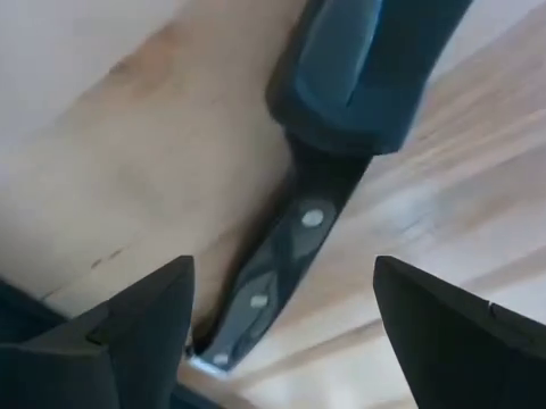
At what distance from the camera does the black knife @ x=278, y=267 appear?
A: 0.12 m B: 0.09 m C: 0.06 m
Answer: A
